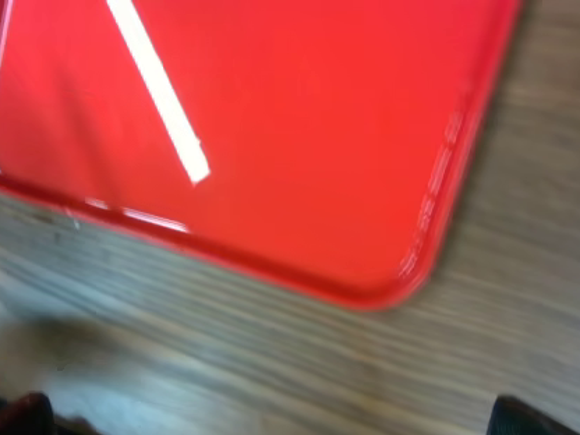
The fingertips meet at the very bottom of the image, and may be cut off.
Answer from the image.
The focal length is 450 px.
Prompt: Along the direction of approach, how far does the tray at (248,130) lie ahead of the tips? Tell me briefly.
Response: Approx. 275 millimetres.

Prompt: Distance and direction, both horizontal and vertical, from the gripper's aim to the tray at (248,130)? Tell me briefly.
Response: 18 millimetres left and 11 millimetres up.

